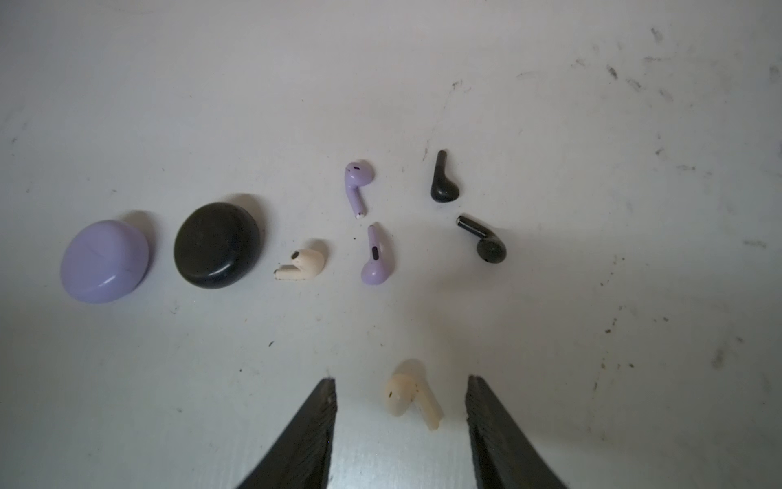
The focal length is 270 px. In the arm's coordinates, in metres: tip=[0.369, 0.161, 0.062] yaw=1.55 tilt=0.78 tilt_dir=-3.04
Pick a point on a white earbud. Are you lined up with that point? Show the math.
White earbud: at (412, 393)
Spot straight below the gripper: (410, 372)
Error right in the picture ≈ 0.001 m
Error up in the picture ≈ -0.009 m
Picture right, in the arm's axes = (cos(yaw), sin(yaw)) = (cos(1.55), sin(1.55)) = (0.021, 1.000)
Picture up, in the arm's axes = (-sin(yaw), cos(yaw)) = (-1.000, 0.021)
Move = error right * picture right + error up * picture up = 0.001 * (0.021, 1.000) + (-0.009) * (-1.000, 0.021) = (0.009, 0.001) m
Goal = tip + move = (0.369, 0.161) + (0.009, 0.001) = (0.378, 0.162) m
Distance to move = sqrt(0.009^2 + 0.001^2) = 0.009 m
Lined up (within 0.02 m)? 0.009 < 0.02, so yes
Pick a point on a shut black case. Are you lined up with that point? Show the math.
Shut black case: at (217, 245)
Spot straight below the gripper: (410, 372)
Error right in the picture ≈ -0.109 m
Error up in the picture ≈ 0.065 m
Picture right, in the arm's axes = (cos(yaw), sin(yaw)) = (cos(1.55), sin(1.55)) = (0.021, 1.000)
Picture up, in the arm's axes = (-sin(yaw), cos(yaw)) = (-1.000, 0.021)
Move = error right * picture right + error up * picture up = -0.109 * (0.021, 1.000) + 0.065 * (-1.000, 0.021) = (-0.067, -0.108) m
Goal = tip + move = (0.369, 0.161) + (-0.067, -0.108) = (0.302, 0.053) m
Distance to move = sqrt((-0.067)^2 + (-0.108)^2) = 0.127 m
Lined up (within 0.02 m)? 0.127 >= 0.02, so no
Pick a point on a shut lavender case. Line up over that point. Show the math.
Shut lavender case: at (105, 261)
Spot straight below the gripper: (410, 372)
Error right in the picture ≈ -0.181 m
Error up in the picture ≈ 0.058 m
Picture right, in the arm's axes = (cos(yaw), sin(yaw)) = (cos(1.55), sin(1.55)) = (0.021, 1.000)
Picture up, in the arm's axes = (-sin(yaw), cos(yaw)) = (-1.000, 0.021)
Move = error right * picture right + error up * picture up = -0.181 * (0.021, 1.000) + 0.058 * (-1.000, 0.021) = (-0.062, -0.180) m
Goal = tip + move = (0.369, 0.161) + (-0.062, -0.180) = (0.307, -0.019) m
Distance to move = sqrt((-0.062)^2 + (-0.180)^2) = 0.190 m
Lined up to begin with (within 0.02 m)? 0.190 >= 0.02, so no
